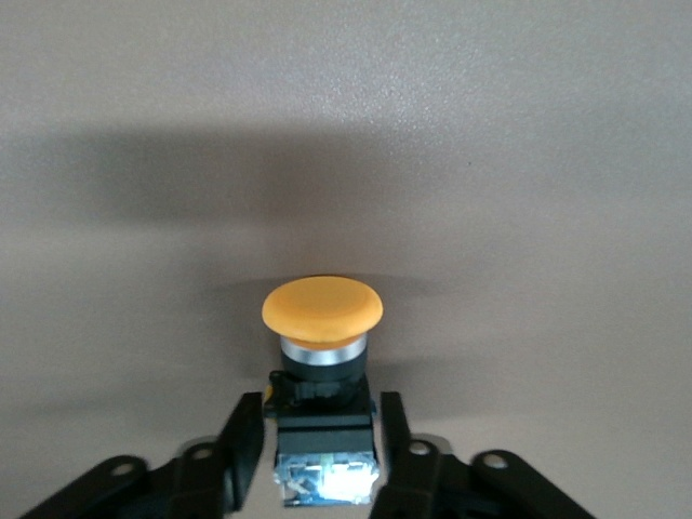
Find the depth of the spot at (454, 144). (in cm) A rough figure will do.
14 cm
Give the depth of the orange-yellow cap seen at (322, 306) relative to the camera. (in cm) A rough figure will do.
13 cm
distance from camera to the spot at (613, 343) (cm)? A rough figure will do.
16 cm
From the camera, how far is the spot at (509, 460) (cm)? A rough figure will do.
11 cm
Judging from the image, how far is the spot at (454, 144) from the orange-yellow cap seen at (322, 306) (cm)? A rough figure will do.
7 cm
